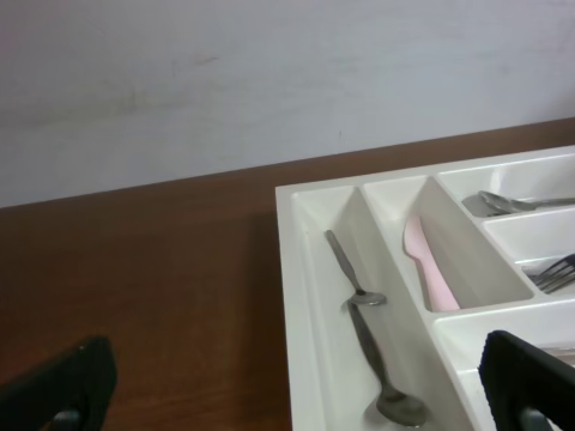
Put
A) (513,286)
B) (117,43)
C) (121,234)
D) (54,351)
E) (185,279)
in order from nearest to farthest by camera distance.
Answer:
(513,286), (54,351), (185,279), (121,234), (117,43)

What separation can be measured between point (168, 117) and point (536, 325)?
0.529 m

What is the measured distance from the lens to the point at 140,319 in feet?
1.180

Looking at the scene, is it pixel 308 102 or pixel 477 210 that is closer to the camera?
pixel 477 210

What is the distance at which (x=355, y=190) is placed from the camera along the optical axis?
0.423 metres

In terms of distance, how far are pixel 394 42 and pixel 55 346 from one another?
0.559 meters

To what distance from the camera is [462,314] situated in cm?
25.2

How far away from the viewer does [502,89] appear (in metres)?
0.604

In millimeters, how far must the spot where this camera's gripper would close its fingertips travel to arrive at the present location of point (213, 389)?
220

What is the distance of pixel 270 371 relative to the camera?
0.293 m

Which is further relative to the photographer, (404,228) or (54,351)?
(404,228)

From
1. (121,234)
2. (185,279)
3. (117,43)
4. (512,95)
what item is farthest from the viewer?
(512,95)

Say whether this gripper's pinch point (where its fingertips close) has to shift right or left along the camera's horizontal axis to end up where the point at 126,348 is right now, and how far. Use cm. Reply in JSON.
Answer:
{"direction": "left", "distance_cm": 13.9}

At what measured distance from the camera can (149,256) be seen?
446mm

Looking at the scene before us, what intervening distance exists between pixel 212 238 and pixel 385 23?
1.273 ft

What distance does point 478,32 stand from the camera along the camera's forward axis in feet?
1.847

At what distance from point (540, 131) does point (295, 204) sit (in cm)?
44.9

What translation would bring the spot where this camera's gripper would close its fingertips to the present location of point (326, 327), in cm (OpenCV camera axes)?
(3.0, 5.8, 22.3)

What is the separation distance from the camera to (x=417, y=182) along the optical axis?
1.388ft

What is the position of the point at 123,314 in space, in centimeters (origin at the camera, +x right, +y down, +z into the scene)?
(-15.3, 9.3, 36.9)

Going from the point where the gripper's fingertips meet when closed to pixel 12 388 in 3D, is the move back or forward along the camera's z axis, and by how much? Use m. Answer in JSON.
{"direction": "back", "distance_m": 0.027}

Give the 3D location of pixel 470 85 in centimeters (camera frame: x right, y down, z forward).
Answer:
(28.7, -20.4, 59.7)

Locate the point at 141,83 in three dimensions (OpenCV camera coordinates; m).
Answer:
(-0.208, -0.190, 0.564)

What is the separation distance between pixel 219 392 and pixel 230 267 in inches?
5.70

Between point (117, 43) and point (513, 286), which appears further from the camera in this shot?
point (117, 43)

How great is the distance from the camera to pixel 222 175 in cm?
61.1

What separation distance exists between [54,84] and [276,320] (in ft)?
1.555
